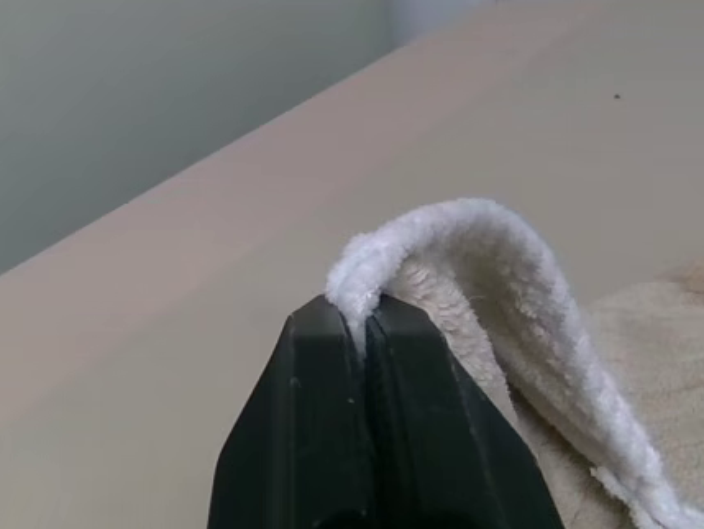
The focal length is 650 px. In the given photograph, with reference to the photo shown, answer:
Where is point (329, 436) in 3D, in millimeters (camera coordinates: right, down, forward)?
(-2, 17, 64)

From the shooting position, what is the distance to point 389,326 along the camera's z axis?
0.265ft

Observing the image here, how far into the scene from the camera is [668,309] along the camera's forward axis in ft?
0.886

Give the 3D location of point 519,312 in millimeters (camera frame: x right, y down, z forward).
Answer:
(29, 9, 117)

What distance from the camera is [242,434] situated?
69mm

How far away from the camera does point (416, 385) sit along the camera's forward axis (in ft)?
0.233

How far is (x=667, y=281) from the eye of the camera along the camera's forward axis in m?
0.284

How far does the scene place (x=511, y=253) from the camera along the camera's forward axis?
0.109 metres

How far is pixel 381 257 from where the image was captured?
93mm

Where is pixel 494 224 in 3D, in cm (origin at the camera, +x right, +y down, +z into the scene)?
(2.2, -0.6, 10.5)

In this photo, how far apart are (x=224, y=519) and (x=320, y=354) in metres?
0.022

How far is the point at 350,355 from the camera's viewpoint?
0.075m

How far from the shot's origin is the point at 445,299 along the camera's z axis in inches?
4.15
